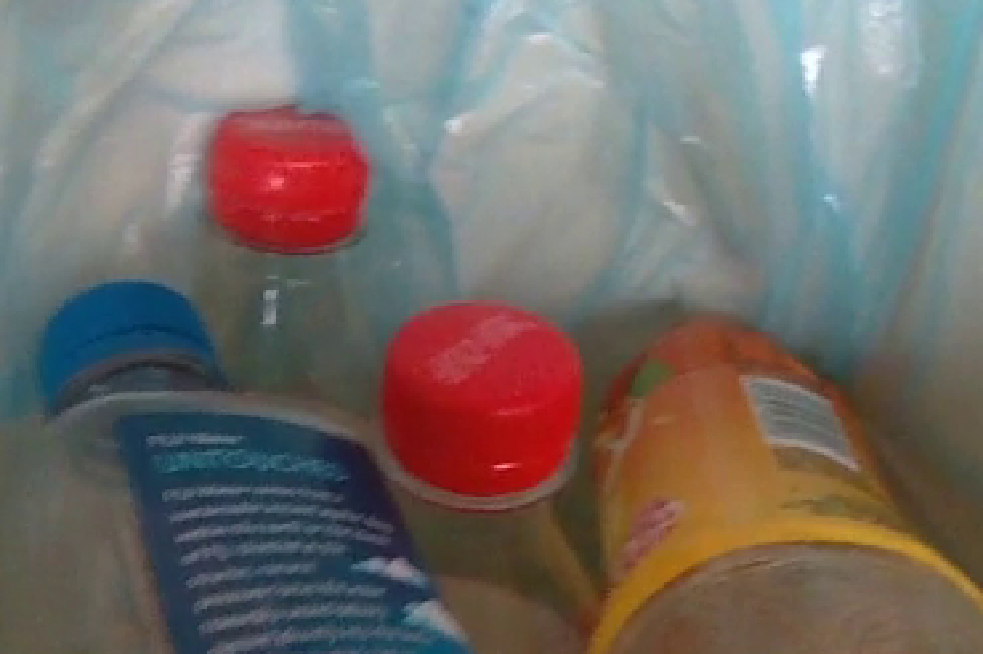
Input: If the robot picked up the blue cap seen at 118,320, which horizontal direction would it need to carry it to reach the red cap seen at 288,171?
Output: right
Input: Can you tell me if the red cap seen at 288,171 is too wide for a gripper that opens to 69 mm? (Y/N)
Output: N.
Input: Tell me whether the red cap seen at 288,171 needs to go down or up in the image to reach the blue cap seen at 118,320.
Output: down
